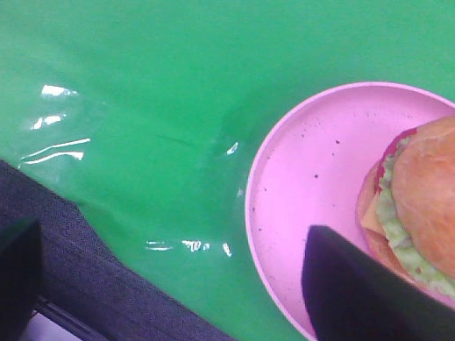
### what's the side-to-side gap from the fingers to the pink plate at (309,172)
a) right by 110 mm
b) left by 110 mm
a

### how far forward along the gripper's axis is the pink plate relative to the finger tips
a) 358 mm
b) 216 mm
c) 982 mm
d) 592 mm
b

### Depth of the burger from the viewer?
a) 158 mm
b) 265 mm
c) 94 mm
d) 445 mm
b

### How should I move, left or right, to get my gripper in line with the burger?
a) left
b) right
b

